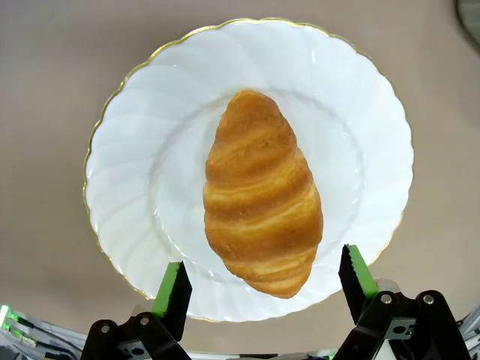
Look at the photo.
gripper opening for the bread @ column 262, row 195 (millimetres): 64
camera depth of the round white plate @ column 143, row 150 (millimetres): 145
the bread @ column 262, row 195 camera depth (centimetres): 13
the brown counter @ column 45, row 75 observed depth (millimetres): 124
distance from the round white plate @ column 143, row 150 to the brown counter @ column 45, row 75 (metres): 0.08
